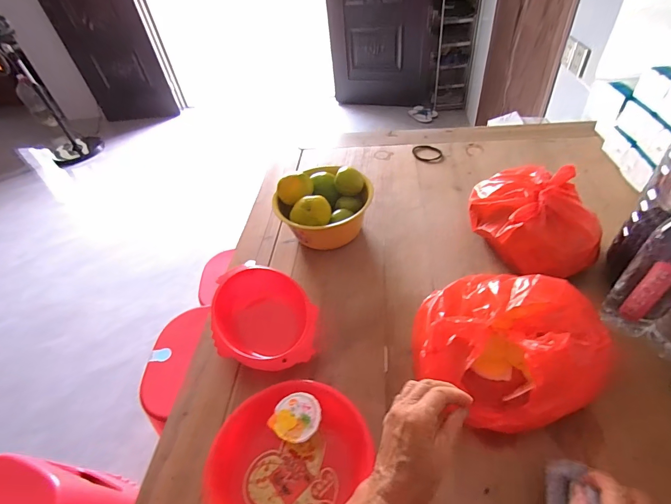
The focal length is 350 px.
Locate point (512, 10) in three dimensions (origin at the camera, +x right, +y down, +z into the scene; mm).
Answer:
(866, -1185, 1740)

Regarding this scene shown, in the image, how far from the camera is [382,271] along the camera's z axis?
0.62 metres

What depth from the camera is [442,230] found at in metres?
0.68

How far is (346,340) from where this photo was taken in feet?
1.78

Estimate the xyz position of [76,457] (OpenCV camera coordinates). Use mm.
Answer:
(-898, 713, 1231)

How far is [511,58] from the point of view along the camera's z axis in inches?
70.65

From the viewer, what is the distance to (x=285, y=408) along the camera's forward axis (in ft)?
1.45

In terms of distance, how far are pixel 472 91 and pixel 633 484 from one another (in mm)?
2578

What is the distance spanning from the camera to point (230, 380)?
52.0cm

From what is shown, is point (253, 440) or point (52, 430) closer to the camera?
point (253, 440)

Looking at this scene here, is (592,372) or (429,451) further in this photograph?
(592,372)

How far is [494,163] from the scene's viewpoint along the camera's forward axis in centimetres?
81.9

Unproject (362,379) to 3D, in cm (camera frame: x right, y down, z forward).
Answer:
(3.9, 18.0, 50.2)

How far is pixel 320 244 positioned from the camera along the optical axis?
0.65 meters

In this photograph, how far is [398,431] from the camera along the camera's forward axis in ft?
1.04

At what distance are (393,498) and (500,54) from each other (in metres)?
2.21

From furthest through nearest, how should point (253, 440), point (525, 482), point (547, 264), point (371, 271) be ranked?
point (371, 271) > point (547, 264) > point (253, 440) > point (525, 482)

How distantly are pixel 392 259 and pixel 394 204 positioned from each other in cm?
16.0

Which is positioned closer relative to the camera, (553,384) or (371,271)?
(553,384)

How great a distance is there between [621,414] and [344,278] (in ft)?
1.35

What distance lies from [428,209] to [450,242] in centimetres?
10.4

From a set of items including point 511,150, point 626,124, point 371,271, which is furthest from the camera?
point 511,150

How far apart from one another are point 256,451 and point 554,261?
18.79 inches
